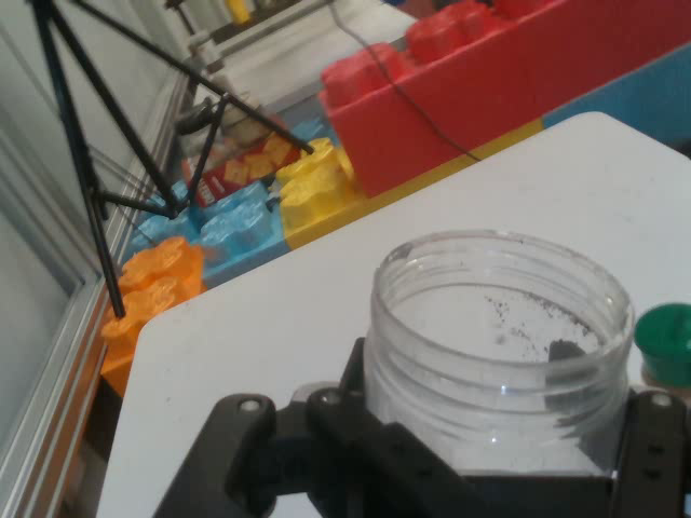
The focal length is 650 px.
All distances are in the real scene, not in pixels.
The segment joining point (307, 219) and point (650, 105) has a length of 55.5 cm.
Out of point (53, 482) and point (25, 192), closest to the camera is point (53, 482).
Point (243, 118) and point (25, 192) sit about 36.1 cm from each other.
